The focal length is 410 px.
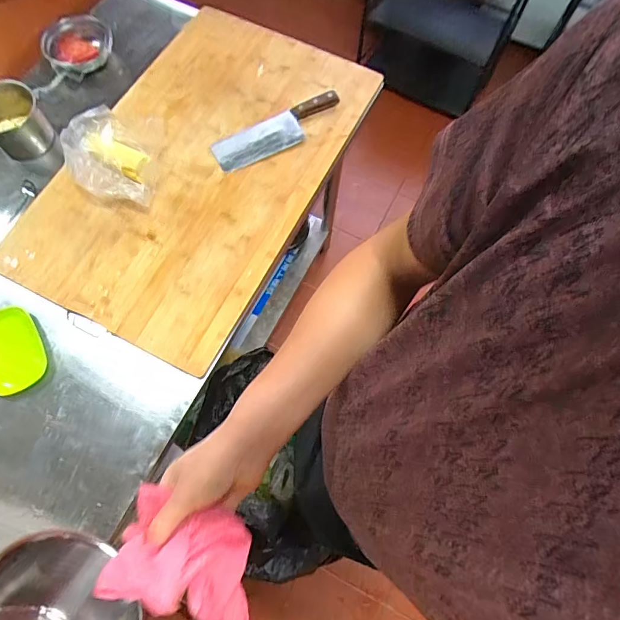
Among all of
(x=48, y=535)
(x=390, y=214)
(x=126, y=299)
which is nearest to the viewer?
(x=48, y=535)

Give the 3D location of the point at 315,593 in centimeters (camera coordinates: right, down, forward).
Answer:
(1.8, 93.6, 131.4)

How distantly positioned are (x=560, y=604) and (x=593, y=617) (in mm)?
17

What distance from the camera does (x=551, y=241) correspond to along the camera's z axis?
221 mm

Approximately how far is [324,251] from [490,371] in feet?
5.015

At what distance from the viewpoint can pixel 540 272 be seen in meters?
0.224

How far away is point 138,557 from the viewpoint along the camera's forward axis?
0.366 metres

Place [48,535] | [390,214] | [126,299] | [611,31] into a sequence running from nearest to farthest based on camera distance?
[611,31]
[48,535]
[126,299]
[390,214]

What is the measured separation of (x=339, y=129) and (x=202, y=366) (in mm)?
639

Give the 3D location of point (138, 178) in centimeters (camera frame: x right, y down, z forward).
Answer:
(-37.0, -28.0, 89.5)

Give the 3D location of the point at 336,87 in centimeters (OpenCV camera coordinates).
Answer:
(6.5, -53.8, 102.2)

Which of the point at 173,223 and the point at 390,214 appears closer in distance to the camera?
the point at 173,223

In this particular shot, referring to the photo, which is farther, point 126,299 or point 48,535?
point 126,299

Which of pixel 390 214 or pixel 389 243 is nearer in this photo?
pixel 389 243

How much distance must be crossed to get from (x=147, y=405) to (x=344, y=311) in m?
0.505

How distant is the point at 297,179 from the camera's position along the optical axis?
93.7cm

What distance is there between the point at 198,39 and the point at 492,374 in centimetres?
114.0

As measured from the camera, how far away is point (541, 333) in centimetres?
22.9

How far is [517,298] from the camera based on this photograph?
9.46 inches

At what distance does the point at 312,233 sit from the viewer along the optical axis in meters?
1.622

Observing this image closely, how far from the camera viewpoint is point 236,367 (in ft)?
3.581

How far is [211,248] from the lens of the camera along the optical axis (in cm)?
86.1

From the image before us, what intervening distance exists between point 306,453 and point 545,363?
1.331 ft
